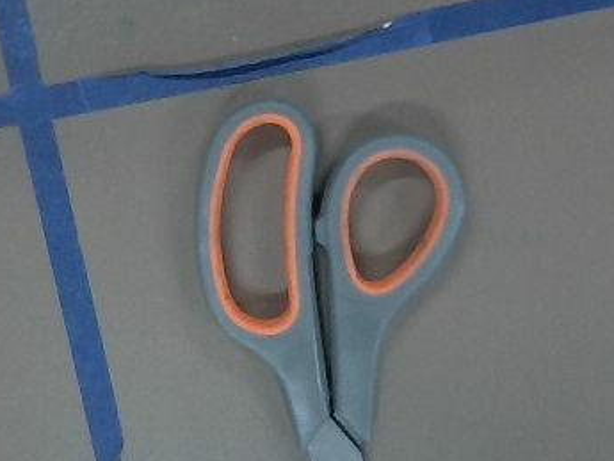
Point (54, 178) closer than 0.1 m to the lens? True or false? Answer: false
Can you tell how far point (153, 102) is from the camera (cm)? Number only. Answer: 24.2
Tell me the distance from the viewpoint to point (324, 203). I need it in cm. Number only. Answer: 24.4
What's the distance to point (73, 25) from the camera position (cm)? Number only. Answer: 23.8
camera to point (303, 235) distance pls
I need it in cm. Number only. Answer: 24.3
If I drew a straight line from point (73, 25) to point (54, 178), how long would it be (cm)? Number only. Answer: 4.5
